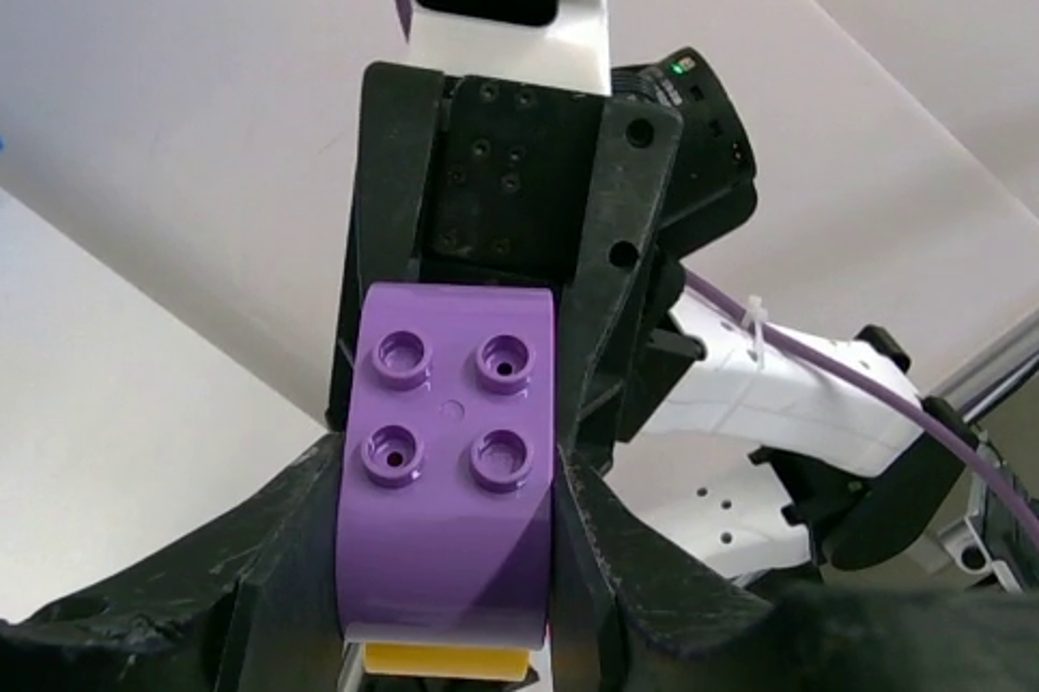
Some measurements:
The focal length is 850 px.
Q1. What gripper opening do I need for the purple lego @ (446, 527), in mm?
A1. 31 mm.

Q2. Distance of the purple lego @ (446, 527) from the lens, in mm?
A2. 125 mm.

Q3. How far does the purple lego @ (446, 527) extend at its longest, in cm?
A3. 5.7 cm.

